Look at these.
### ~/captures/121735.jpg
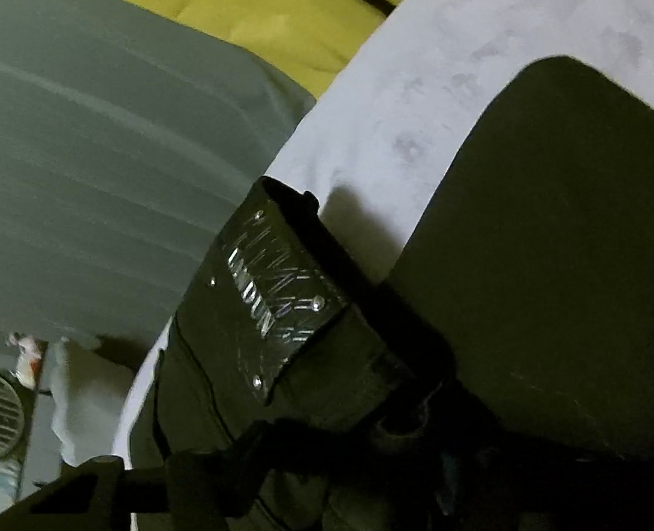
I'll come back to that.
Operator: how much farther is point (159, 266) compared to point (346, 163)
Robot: 1.15 m
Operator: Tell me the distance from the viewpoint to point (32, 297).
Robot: 1.51 m
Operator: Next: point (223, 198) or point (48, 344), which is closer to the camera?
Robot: point (223, 198)
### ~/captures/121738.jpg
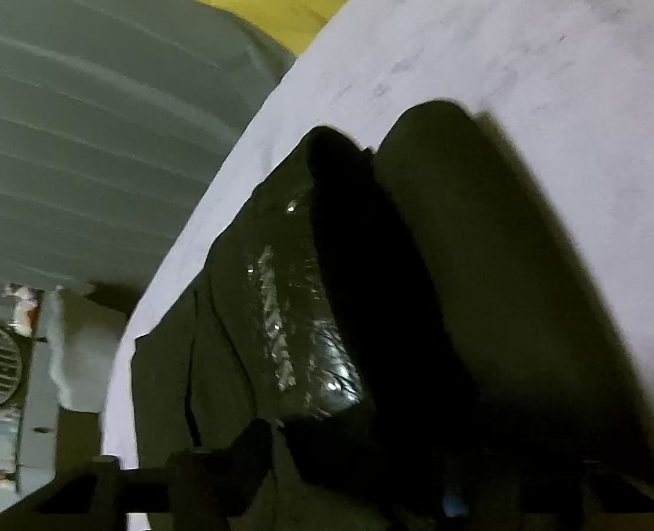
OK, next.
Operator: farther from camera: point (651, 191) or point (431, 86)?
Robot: point (431, 86)
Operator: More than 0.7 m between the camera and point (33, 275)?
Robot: yes
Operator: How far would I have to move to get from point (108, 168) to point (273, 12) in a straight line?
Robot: 0.71 m
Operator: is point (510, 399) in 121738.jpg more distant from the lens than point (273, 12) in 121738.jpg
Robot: no
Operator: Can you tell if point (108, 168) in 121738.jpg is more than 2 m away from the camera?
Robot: no
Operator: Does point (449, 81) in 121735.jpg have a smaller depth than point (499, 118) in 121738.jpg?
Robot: no
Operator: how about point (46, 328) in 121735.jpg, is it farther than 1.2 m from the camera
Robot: yes
